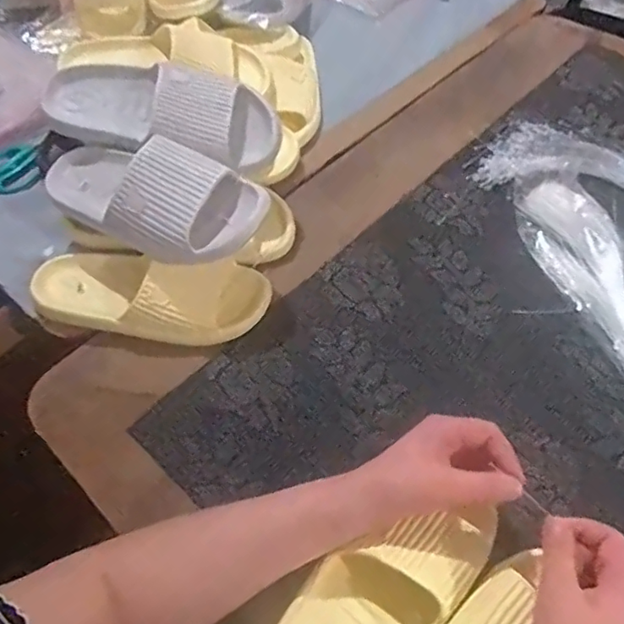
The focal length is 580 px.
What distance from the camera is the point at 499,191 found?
2.330ft

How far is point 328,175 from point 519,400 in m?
0.375

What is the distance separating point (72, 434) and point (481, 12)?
0.977 m

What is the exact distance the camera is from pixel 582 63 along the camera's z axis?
0.862 m

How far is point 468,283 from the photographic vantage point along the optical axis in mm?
642

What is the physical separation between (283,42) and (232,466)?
0.634 m

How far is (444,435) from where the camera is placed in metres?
0.434

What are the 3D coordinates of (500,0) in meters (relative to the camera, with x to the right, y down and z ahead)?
(0.337, -0.556, 1.039)

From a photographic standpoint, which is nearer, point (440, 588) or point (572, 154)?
point (440, 588)

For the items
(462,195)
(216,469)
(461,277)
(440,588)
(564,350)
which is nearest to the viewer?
(440,588)

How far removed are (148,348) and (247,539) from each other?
244 mm

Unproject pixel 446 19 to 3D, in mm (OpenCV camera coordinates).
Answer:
(242, -525, 1046)

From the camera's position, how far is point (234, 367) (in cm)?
59.1

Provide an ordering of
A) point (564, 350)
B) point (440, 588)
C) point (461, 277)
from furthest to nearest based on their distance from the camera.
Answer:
point (461, 277)
point (564, 350)
point (440, 588)

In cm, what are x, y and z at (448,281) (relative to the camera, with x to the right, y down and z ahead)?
(15.1, -3.3, 64.2)

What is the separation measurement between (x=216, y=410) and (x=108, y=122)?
35.4cm

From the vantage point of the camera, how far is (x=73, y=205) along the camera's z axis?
632 mm

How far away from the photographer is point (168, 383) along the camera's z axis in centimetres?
58.4

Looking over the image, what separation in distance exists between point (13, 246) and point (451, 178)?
1.783 ft

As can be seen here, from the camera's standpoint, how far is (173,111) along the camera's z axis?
60.7 cm

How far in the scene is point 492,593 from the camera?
41.9 cm

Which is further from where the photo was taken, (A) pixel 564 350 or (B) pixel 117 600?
(A) pixel 564 350

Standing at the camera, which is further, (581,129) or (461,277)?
(581,129)
